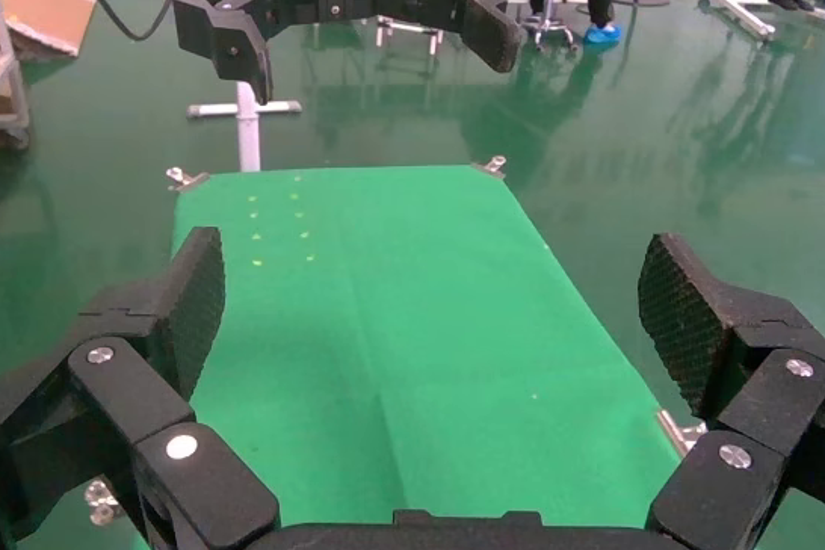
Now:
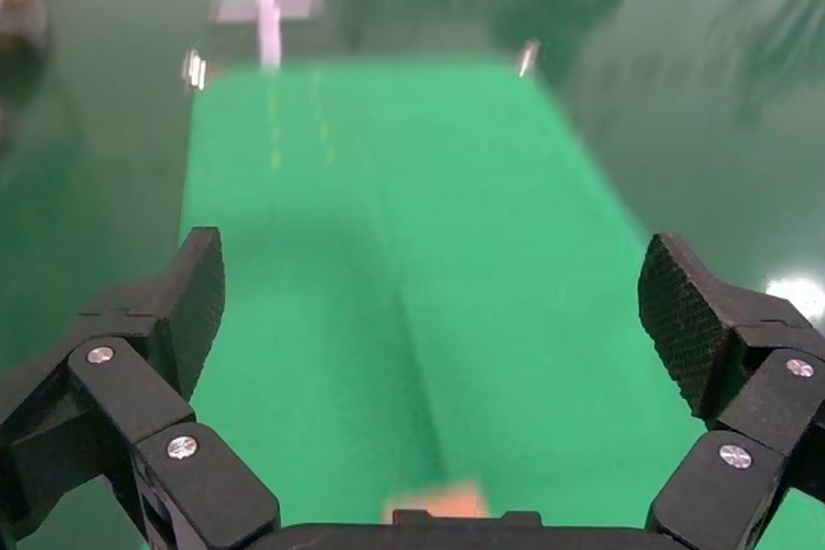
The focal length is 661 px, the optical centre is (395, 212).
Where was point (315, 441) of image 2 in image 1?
out of view
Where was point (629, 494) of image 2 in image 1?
out of view
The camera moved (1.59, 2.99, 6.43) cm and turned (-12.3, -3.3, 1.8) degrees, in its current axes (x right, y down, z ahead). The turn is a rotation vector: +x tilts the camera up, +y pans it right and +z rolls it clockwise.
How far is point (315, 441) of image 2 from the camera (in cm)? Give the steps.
Same point in image 1: out of view, so can't triangulate
Depth ≈ 62.7 cm
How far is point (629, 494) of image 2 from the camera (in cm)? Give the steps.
Same point in image 1: out of view, so can't triangulate
Depth ≈ 56.4 cm
